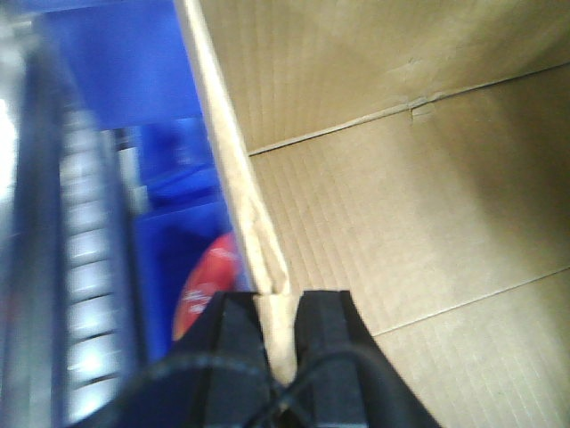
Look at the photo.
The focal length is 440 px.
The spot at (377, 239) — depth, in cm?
Approx. 30 cm.
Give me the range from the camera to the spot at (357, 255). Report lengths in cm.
Approx. 30 cm.
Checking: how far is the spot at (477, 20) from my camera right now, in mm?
Approx. 268 mm.
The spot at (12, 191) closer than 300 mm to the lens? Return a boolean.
False
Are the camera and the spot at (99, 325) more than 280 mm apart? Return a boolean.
True
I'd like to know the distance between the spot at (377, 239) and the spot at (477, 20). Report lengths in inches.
Approx. 6 in.
